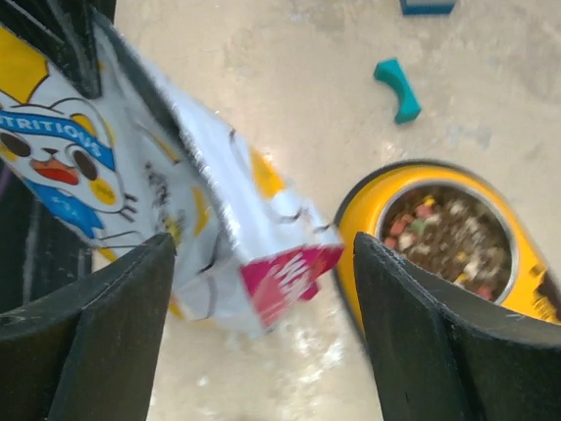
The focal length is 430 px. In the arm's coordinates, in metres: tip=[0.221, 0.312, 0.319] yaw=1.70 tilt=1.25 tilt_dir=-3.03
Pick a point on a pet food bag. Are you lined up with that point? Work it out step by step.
Pet food bag: at (115, 141)
Going straight down, the gripper lands at: (252, 345)
Gap right in the image ≈ -0.077 m
Gap up in the image ≈ 0.084 m
Image right, in the arm's axes = (cos(yaw), sin(yaw)) = (cos(1.70), sin(1.70)) = (-0.129, 0.992)
Image up, in the arm's axes = (-sin(yaw), cos(yaw)) = (-0.992, -0.129)
Move = gap right × image right + gap up × image up = -0.077 × (-0.129, 0.992) + 0.084 × (-0.992, -0.129) = (-0.073, -0.087) m
New position = tip + move = (0.221, 0.312) + (-0.073, -0.087) = (0.148, 0.225) m
Distance to move = √((-0.073)² + (-0.087)²) = 0.114 m
Lined up (within 0.02 m)? 0.114 ≥ 0.02, so no
